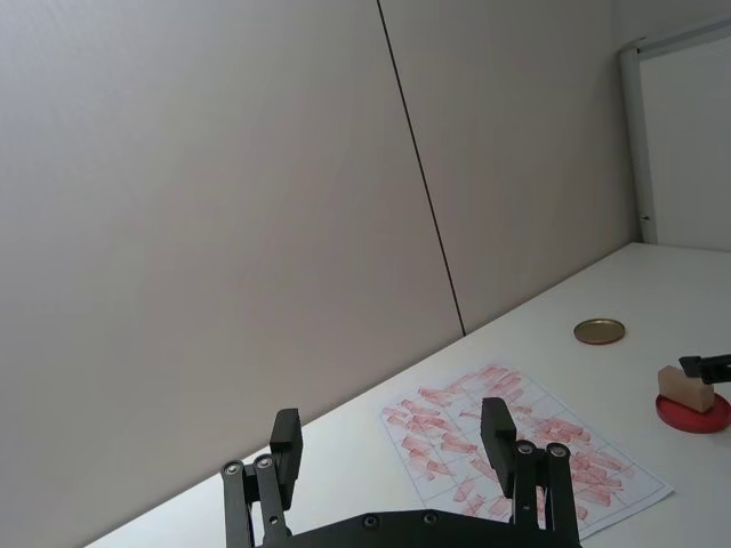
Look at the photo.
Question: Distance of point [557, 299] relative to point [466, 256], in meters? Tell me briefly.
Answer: That's roughly 0.151 meters.

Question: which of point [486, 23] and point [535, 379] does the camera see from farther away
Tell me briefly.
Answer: I'd go with point [486, 23].

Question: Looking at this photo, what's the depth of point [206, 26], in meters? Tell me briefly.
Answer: Point [206, 26] sits about 0.500 meters away.

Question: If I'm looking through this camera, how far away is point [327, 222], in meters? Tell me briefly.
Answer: 0.602 meters, roughly.

